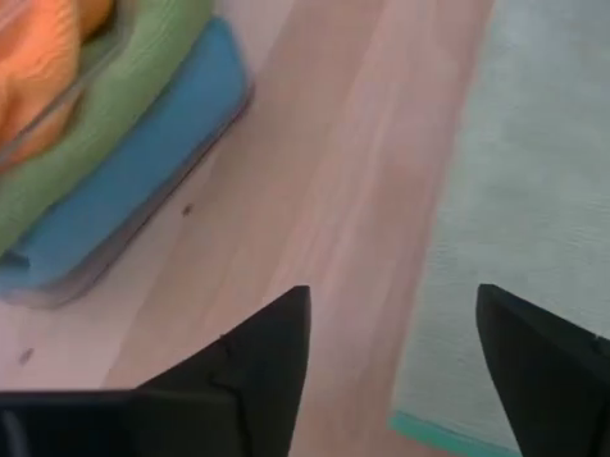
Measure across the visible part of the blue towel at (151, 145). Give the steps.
Physical size: about 12.5 cm
Opposite edges: (22, 288), (238, 51)
Apparent size = sqrt((238 - 22)^2 + (288 - 51)^2) = 321 px
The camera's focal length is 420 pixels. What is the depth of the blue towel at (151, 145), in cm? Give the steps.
Distance from the camera = focal length * physical size / apparent size = 420 * 12.5 / 321 = 16.4 cm
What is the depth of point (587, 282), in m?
0.153
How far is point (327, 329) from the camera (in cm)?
15.6
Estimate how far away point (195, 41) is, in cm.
15.5
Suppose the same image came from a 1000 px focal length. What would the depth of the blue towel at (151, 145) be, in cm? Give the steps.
Distance from the camera = focal length * physical size / apparent size = 1000 * 12.5 / 321 = 38.9 cm
